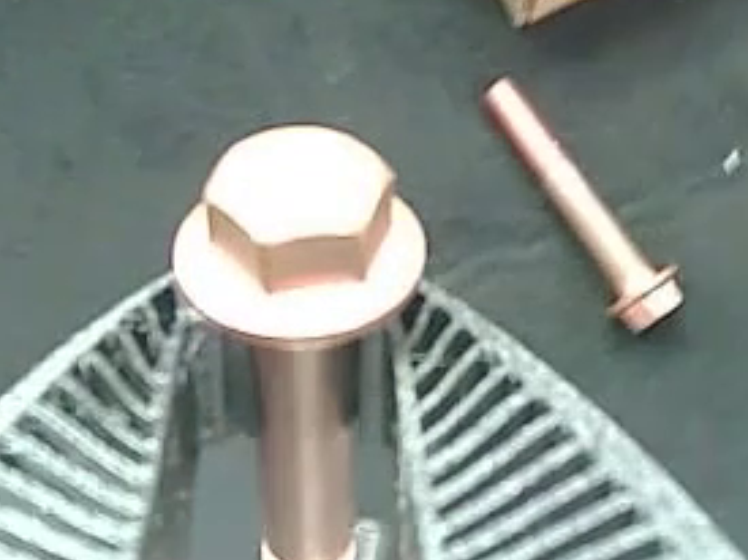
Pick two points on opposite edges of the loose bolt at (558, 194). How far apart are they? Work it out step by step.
True span ≈ 6.8 cm
Endpoints: (488, 114), (665, 316)
Span in pixels = √((665 - 488)² + (316 - 114)²) = 269 px
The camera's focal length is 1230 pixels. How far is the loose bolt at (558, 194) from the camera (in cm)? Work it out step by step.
Depth = focal length × true span / span in pixels = 1230 × 6.8 / 269 = 31.1 cm
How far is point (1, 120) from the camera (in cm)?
32.3
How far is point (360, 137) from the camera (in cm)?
32.4
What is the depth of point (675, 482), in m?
0.314
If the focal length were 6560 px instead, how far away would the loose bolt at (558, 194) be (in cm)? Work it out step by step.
Depth = focal length × true span / span in pixels = 6560 × 6.8 / 269 = 165.8 cm
